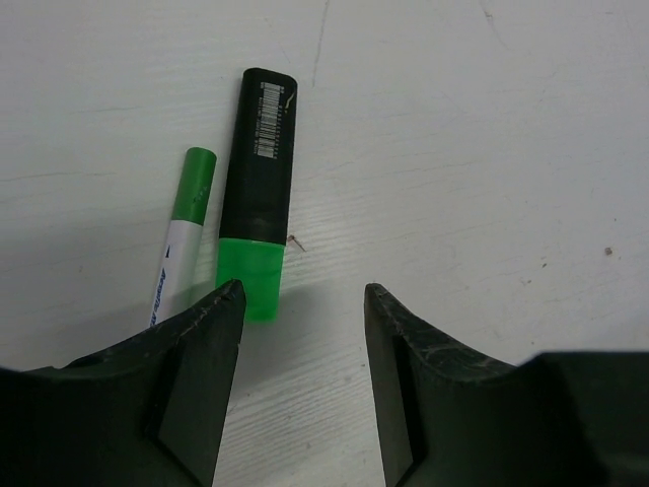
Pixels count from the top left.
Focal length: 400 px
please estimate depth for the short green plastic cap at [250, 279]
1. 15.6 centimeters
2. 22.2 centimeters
1

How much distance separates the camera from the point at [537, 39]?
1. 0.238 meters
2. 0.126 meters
1

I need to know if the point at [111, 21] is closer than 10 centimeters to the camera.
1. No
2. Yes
1

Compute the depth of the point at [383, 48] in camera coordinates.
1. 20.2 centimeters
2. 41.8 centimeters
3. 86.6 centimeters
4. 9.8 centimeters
1

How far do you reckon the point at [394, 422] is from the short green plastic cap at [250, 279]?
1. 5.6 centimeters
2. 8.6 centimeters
2

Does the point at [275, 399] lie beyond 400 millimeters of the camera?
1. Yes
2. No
2

